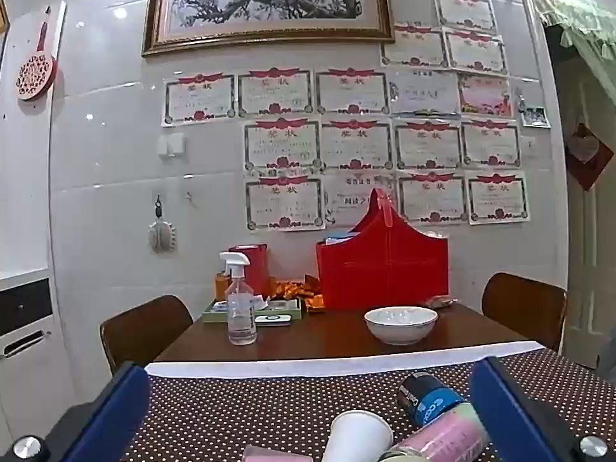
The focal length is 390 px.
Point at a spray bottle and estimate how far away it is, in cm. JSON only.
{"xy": [240, 302], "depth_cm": 91.0}
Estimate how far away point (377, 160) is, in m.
1.374
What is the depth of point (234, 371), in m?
0.721
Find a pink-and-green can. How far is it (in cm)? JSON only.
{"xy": [439, 442], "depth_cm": 34.2}
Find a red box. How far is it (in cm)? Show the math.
Location: (382, 267)
Opposite edges: (316, 255), (447, 242)
Apparent span = √((447 − 316)² + (255 − 242)²) = 132 px
Real span ≈ 42.2 cm
Depth = focal length × real span / apparent span = 390 × 42.2 / 132 = 124.7 cm
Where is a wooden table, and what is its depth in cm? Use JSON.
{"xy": [344, 343], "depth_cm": 87.7}
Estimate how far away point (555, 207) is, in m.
1.406
